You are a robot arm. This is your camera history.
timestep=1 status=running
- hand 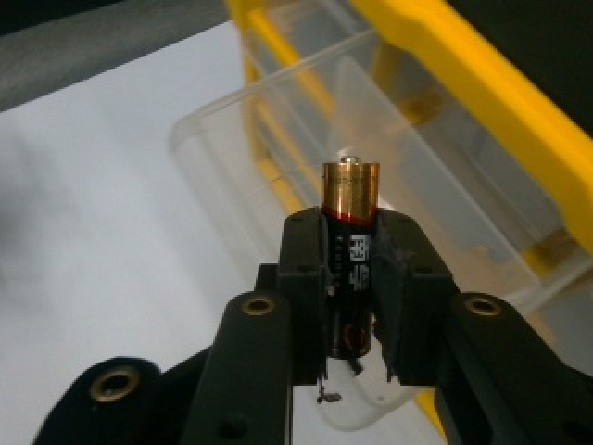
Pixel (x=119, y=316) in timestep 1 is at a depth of 41 cm.
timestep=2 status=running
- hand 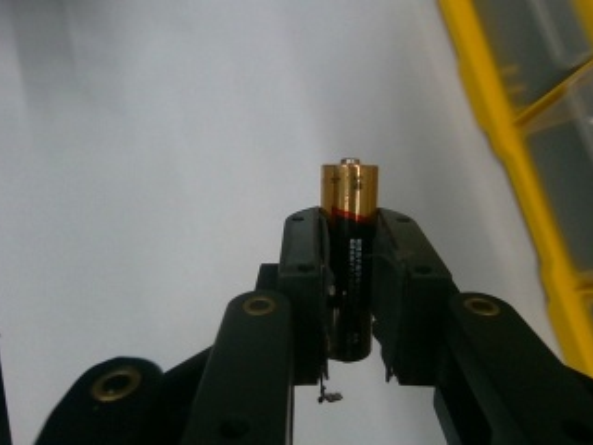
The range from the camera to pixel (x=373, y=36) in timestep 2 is 32 cm.
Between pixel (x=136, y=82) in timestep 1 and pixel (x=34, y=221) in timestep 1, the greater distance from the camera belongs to pixel (x=136, y=82) in timestep 1.
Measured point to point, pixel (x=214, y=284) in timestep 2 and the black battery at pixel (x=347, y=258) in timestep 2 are 21 cm apart.
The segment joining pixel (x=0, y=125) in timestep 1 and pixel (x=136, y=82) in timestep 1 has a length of 16 cm.
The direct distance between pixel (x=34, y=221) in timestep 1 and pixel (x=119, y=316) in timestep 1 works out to 15 cm.
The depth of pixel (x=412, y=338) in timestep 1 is 7 cm.
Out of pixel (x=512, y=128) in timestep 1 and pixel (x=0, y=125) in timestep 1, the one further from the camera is pixel (x=0, y=125) in timestep 1.
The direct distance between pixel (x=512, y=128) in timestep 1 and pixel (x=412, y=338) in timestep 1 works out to 9 cm.
